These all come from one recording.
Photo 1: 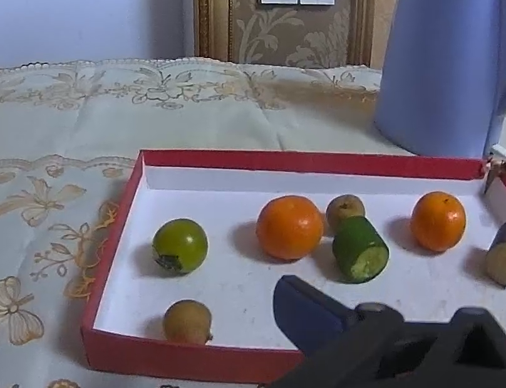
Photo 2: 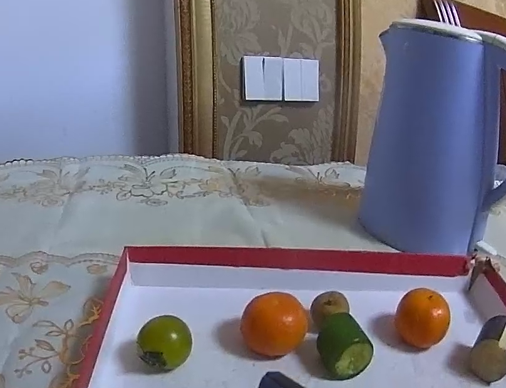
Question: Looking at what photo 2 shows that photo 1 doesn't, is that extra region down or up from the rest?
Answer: up

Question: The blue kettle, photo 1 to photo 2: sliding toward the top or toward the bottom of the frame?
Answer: toward the bottom

